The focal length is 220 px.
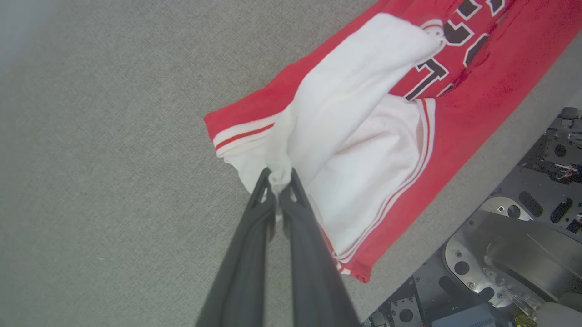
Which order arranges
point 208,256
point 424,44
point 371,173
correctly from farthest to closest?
point 208,256, point 371,173, point 424,44

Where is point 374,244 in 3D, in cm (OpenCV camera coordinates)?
(7.8, 8.2, 20.5)

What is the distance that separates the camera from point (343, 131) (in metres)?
0.135

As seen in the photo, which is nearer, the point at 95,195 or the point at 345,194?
the point at 345,194

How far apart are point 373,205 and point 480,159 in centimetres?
13.7

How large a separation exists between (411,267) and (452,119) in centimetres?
15.3

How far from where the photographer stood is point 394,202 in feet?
0.650

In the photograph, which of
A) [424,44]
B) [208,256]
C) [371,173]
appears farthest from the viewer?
[208,256]

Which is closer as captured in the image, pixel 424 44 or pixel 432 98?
pixel 424 44

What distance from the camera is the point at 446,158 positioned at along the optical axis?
0.201 meters

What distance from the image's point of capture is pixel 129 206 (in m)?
0.218

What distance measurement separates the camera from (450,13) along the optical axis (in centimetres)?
20.6

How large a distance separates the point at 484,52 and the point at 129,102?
353 millimetres

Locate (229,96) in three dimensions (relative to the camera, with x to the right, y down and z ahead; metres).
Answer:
(-0.060, -0.059, 0.215)

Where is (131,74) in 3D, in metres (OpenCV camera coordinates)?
(-0.166, -0.086, 0.226)

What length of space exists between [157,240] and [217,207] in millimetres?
70

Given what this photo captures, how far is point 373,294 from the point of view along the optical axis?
22.6 centimetres

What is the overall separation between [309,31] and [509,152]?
0.250 metres

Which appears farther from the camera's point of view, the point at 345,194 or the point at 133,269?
the point at 133,269

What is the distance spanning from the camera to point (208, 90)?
8.55 inches

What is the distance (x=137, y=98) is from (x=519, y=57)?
38.3cm

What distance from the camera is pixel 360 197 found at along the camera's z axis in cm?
19.1

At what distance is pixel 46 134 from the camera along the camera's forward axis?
0.234 metres
